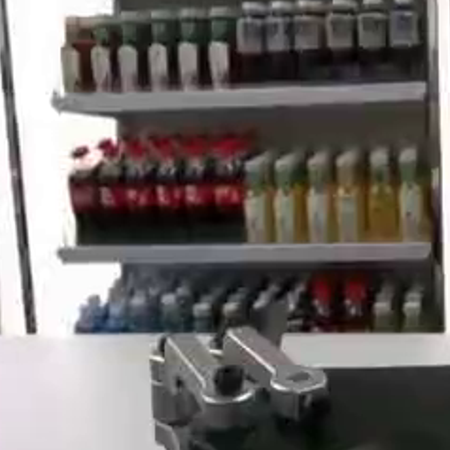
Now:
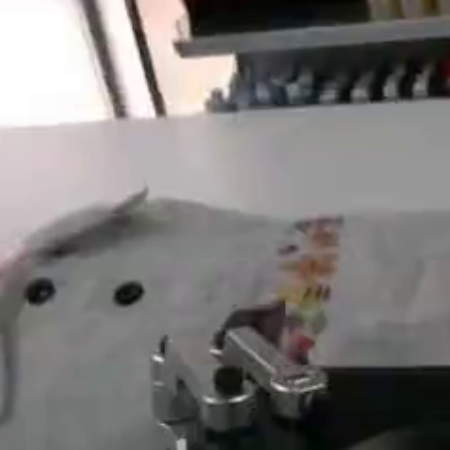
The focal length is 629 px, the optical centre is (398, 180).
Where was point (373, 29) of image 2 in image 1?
[249, 250]
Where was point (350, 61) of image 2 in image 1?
[226, 276]
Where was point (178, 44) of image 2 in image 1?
[62, 251]
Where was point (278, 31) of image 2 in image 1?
[160, 245]
